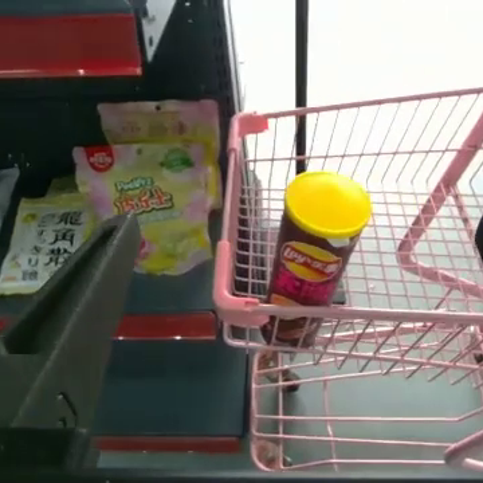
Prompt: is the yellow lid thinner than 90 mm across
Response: Yes.

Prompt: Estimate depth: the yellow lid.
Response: 333 mm.

